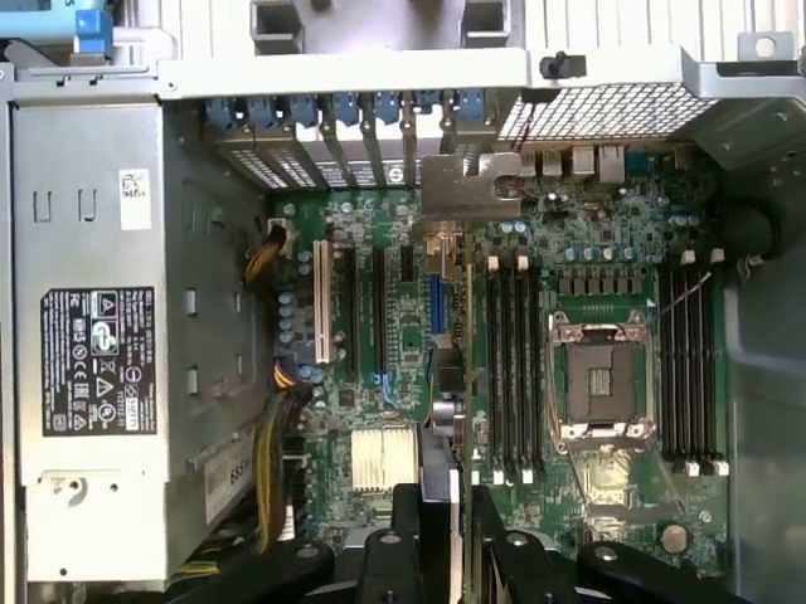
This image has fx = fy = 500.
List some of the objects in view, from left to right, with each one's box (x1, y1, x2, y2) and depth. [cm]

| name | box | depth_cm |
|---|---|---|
| yellow black cable bundle | [243, 225, 287, 289] | 29.1 |
| yellow black cable bundle | [253, 383, 311, 552] | 28.0 |
| yellow black cable bundle | [273, 359, 296, 390] | 32.2 |
| black RAM slot | [343, 248, 360, 379] | 35.2 |
| black RAM slot | [372, 248, 388, 374] | 35.0 |
| black RAM slot | [400, 245, 416, 283] | 35.0 |
| black RAM slot | [486, 274, 504, 469] | 35.3 |
| black RAM slot | [499, 269, 518, 474] | 35.3 |
| black RAM slot | [510, 271, 531, 469] | 35.0 |
| black RAM slot | [524, 268, 543, 471] | 35.0 |
| CPU socket | [547, 310, 655, 452] | 35.3 |
| black RAM slot | [659, 268, 679, 462] | 35.0 |
| black RAM slot | [670, 271, 691, 461] | 35.1 |
| black RAM slot | [684, 269, 707, 459] | 35.1 |
| black RAM slot | [701, 278, 720, 458] | 34.8 |

